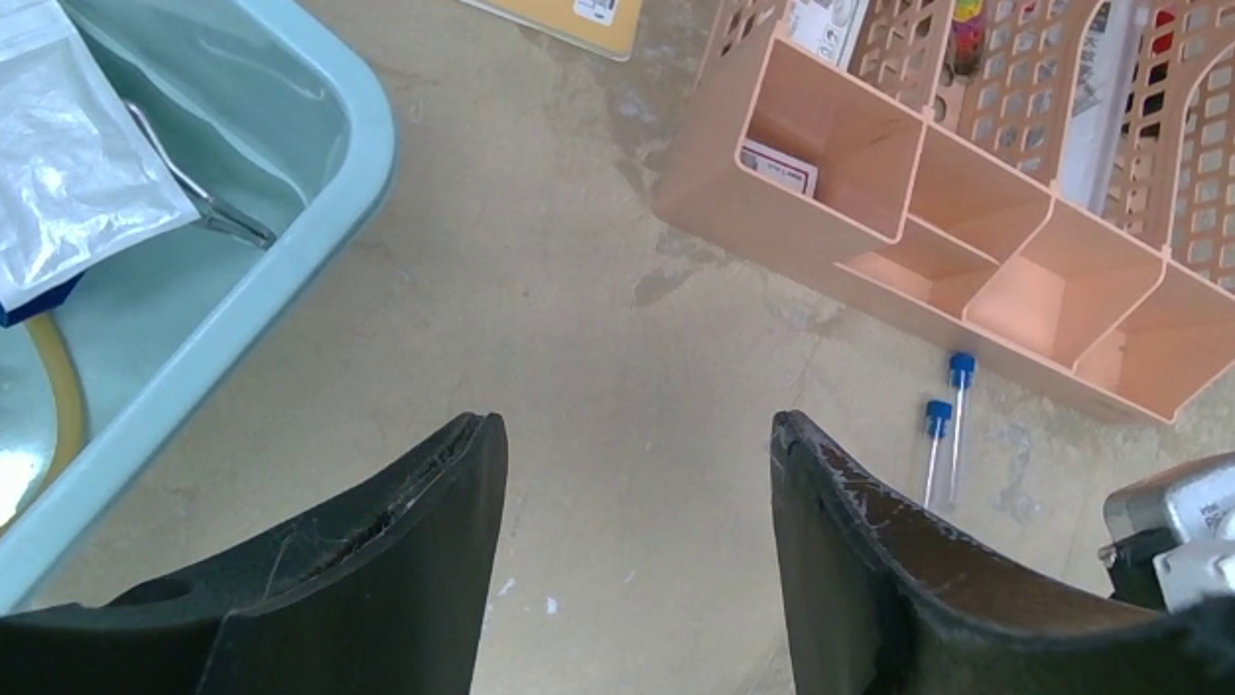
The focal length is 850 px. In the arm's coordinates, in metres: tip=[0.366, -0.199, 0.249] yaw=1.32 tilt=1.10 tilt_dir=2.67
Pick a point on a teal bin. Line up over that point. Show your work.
Teal bin: at (259, 93)
Going straight down, the gripper lands at: (436, 456)
Offset right in the image ≈ -0.075 m
Offset up in the image ≈ 0.106 m
Image right, in the arm's axes = (cos(yaw), sin(yaw)) = (cos(1.32), sin(1.32)) = (0.248, 0.969)
Image up, in the arm's axes = (-sin(yaw), cos(yaw)) = (-0.969, 0.248)
Move = offset right × image right + offset up × image up = -0.075 × (0.248, 0.969) + 0.106 × (-0.969, 0.248) = (-0.121, -0.046) m
Target = tip + move = (0.366, -0.199) + (-0.121, -0.046) = (0.245, -0.245) m
Length of the move = √((-0.121)² + (-0.046)²) = 0.129 m
Lined up before the move (within 0.02 m)? 0.129 ≥ 0.02, so no
